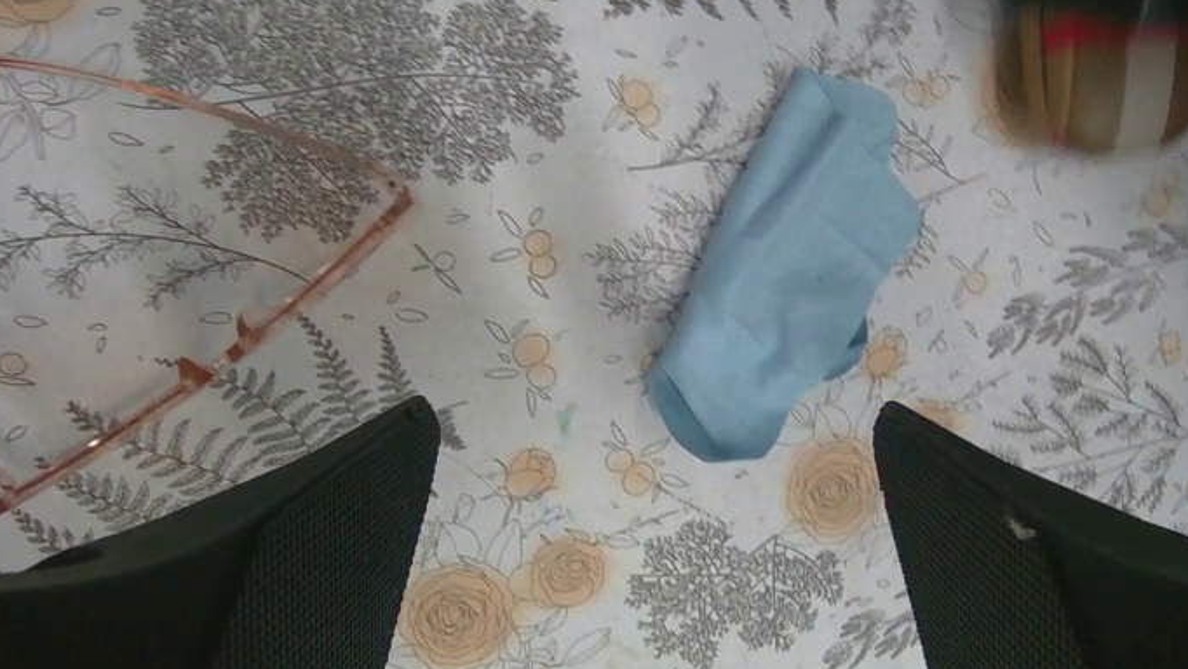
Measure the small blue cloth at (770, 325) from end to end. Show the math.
Physical span ≈ 14.8 cm
Edge pixels: (707, 459), (882, 92)
Span in pixels = √((882 − 707)² + (459 − 92)²) = 407 px
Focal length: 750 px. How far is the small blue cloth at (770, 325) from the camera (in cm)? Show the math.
Distance = focal length × physical span / span in pixels = 750 × 14.8 / 407 = 27.3 cm
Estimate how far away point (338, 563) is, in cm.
10.4
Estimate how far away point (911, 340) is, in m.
0.29
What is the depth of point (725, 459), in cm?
25.2
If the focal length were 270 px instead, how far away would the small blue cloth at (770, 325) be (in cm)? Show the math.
Distance = focal length × physical span / span in pixels = 270 × 14.8 / 407 = 9.8 cm
